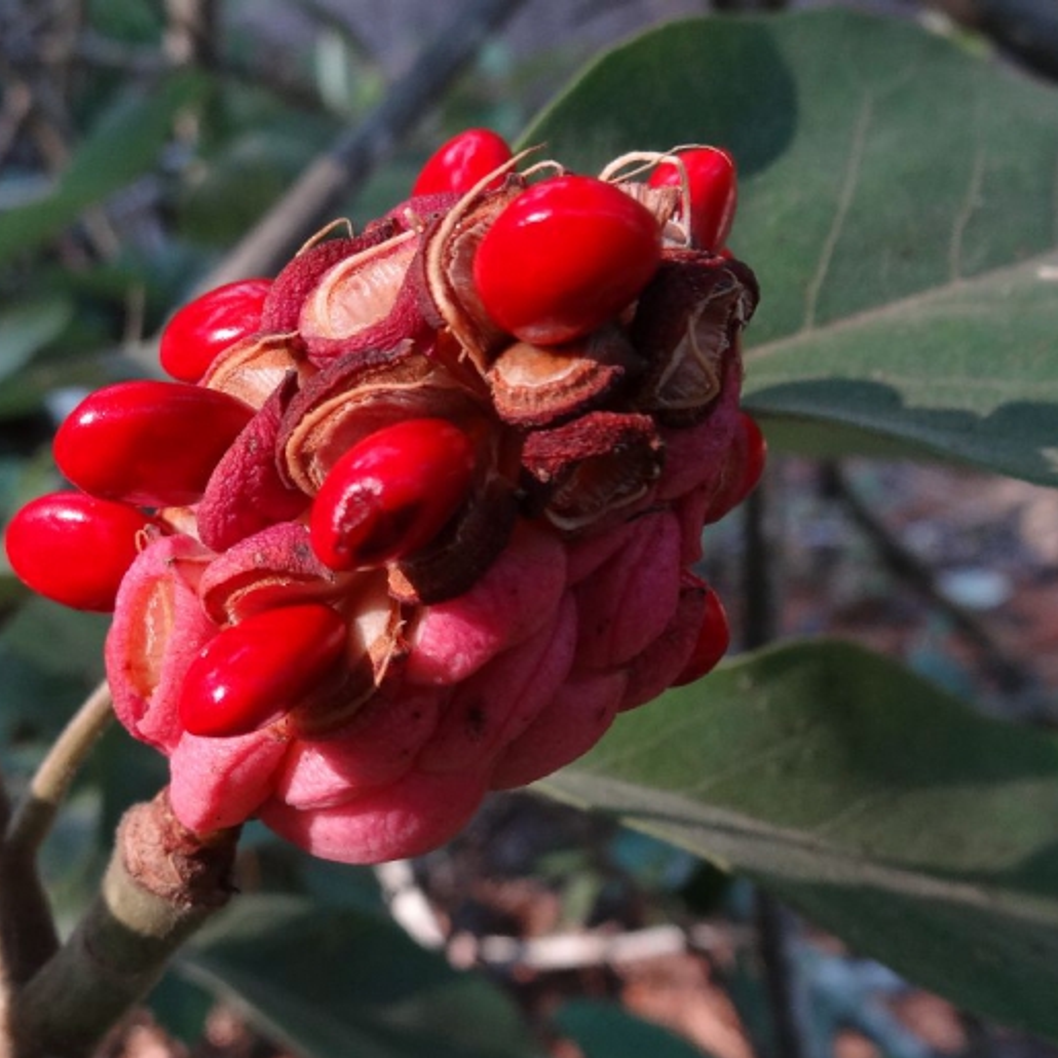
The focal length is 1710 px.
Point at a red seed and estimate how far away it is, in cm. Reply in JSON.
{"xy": [148, 440], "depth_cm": 10.5}
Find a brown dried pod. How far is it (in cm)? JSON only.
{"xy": [368, 407], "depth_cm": 9.8}
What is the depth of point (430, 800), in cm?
10.8
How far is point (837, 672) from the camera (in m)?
0.168
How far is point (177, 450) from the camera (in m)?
0.106
